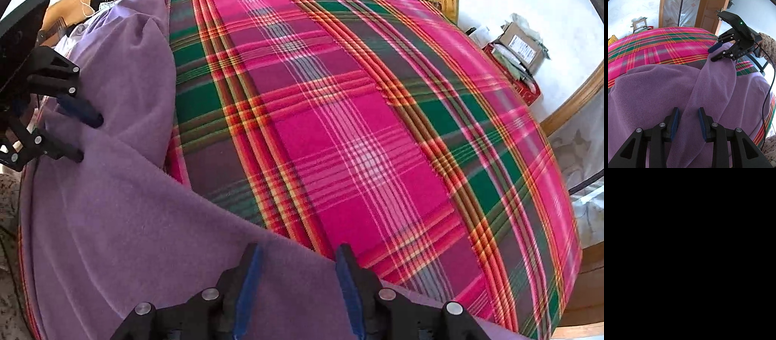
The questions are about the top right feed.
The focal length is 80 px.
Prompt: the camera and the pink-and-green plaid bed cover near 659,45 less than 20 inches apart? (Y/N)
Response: Y

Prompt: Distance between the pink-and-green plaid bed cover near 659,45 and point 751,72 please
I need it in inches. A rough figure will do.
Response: about 15 inches

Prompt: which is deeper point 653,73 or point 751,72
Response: point 751,72

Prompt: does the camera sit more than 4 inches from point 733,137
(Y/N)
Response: N

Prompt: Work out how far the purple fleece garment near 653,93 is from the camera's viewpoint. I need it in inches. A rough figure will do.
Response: about 4 inches

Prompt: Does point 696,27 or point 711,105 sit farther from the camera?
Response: point 696,27

